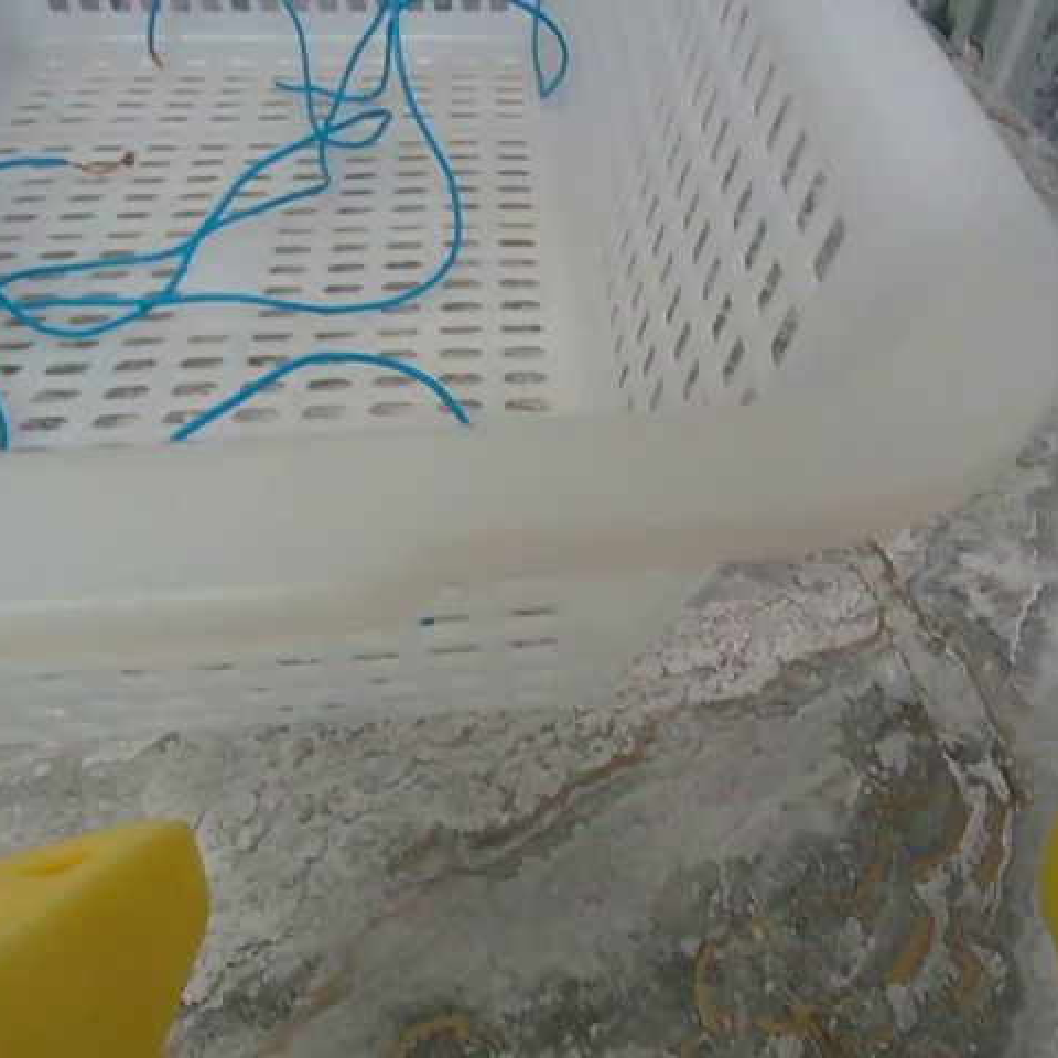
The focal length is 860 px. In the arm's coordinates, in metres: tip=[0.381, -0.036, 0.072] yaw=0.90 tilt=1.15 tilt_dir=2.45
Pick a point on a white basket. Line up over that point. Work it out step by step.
White basket: at (832, 419)
Spot straight below the gripper: (610, 983)
Gap right in the image ≈ 0.015 m
Gap up in the image ≈ 0.016 m
Image right, in the arm's axes = (cos(yaw), sin(yaw)) = (cos(0.90), sin(0.90)) = (0.622, 0.783)
Image up, in the arm's axes = (-sin(yaw), cos(yaw)) = (-0.783, 0.622)
Move = gap right · image right + gap up · image up = 0.015 · (0.622, 0.783) + 0.016 · (-0.783, 0.622) = (-0.003, 0.022) m
Goal = tip + move = (0.381, -0.036) + (-0.003, 0.022) = (0.378, -0.014) m
Length of the move = √((-0.003)² + 0.022²) = 0.022 m
Lined up before the move (within 0.02 m)? 0.022 ≥ 0.02, so no
